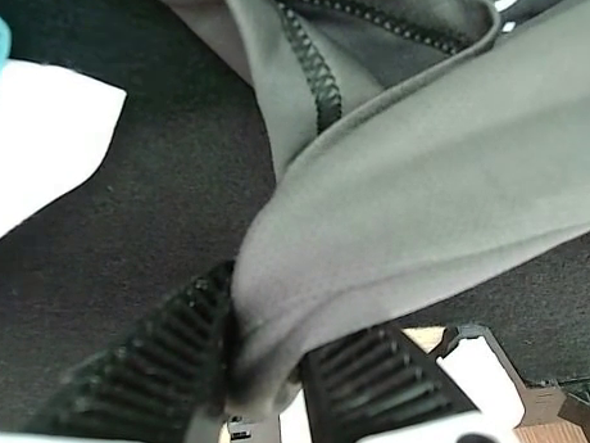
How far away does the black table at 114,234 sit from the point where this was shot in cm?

19.4 cm

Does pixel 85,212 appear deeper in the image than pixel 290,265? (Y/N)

Y

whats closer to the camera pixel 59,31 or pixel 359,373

pixel 359,373

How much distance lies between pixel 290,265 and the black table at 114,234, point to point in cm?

10.2 cm

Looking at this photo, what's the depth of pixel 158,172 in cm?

18.2 cm

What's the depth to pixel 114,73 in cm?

16.4 cm

